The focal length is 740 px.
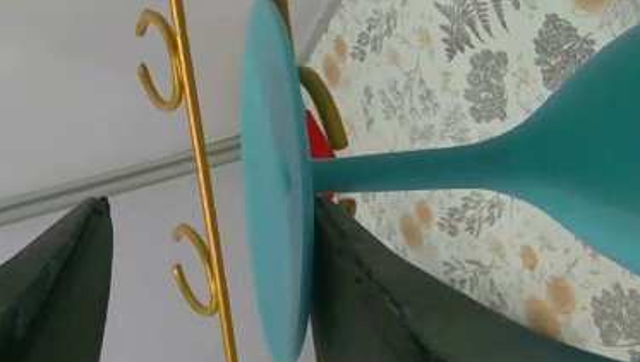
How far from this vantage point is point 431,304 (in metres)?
0.092

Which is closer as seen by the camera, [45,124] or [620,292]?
[620,292]

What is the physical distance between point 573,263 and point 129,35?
0.450 metres

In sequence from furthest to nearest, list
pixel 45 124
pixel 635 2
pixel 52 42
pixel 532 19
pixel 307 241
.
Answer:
pixel 45 124
pixel 52 42
pixel 532 19
pixel 635 2
pixel 307 241

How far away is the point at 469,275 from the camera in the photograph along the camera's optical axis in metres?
0.736

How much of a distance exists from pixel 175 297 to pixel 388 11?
0.531 m

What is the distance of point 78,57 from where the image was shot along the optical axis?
2.356ft

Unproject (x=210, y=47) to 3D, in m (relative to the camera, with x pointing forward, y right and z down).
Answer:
(0.815, -0.124, -0.150)

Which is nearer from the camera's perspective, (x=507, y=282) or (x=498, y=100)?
(x=498, y=100)

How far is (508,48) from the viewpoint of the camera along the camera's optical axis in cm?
59.7

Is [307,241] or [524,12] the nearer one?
[307,241]

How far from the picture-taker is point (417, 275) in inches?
3.94

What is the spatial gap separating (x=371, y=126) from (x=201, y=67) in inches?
8.27

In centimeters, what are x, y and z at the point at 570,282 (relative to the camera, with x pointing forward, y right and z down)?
(61.5, 19.0, 7.6)

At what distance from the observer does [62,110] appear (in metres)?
0.810

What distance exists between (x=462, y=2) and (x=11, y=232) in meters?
0.702

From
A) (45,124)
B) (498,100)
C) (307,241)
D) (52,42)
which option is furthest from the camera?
(45,124)

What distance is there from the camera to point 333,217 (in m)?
0.128

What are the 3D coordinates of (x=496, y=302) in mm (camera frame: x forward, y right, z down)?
(708, 155, 108)

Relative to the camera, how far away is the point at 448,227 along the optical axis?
743 millimetres

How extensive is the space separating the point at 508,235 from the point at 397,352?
60.5 centimetres

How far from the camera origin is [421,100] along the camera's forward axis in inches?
28.30

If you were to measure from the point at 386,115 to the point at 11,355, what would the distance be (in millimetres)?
718
